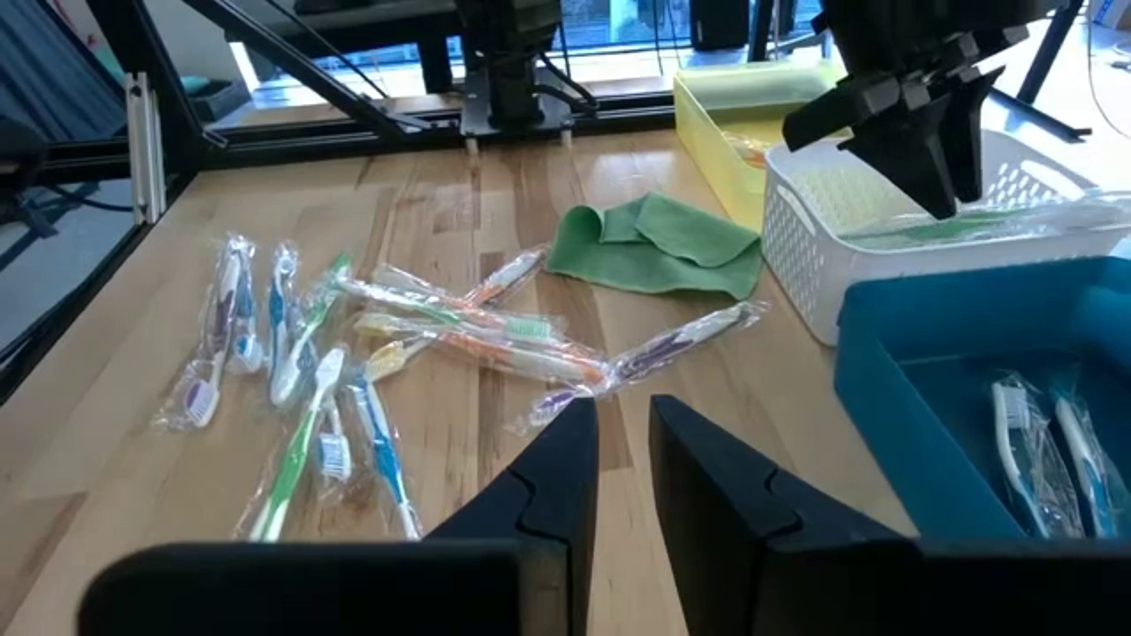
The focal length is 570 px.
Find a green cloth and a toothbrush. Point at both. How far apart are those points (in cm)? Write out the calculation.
Green cloth: pixel (649, 246), depth ≈ 47.5 cm
Toothbrush: pixel (202, 398), depth ≈ 36.1 cm
Difference across the image ≈ 31.8 cm
Depth difference = 47.5 − 36.1 = 11.4 cm
Total distance = √(difference across the image² + depth difference²) = √(31.8² + 11.4²) = 33.8 cm
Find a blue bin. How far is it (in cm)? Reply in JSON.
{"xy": [941, 329], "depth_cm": 35.6}
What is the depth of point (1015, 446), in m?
0.31
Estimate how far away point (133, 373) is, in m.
0.39
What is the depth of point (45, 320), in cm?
43.4
